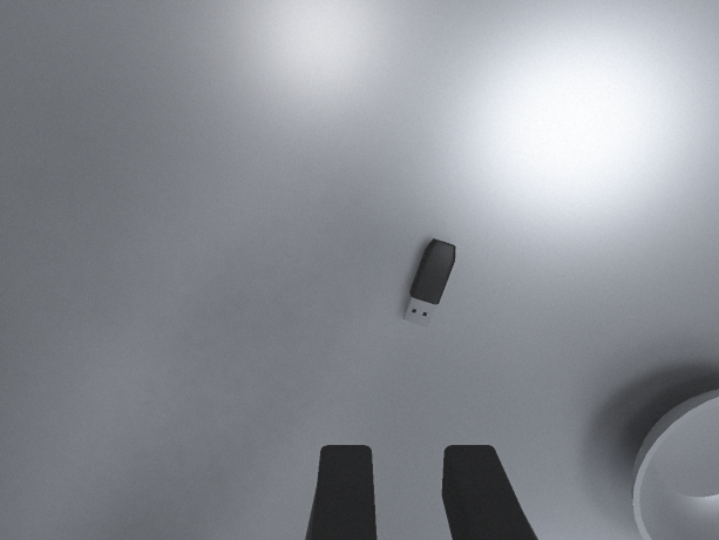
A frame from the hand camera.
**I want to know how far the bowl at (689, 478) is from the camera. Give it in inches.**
~10.3 in

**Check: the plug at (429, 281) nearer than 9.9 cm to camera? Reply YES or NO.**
NO

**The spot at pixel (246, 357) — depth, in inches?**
~9.9 in

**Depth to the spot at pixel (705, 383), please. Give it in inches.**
~9.9 in

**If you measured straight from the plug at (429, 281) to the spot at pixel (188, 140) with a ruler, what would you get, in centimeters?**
~12.5 cm

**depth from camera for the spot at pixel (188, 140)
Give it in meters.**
~0.225 m

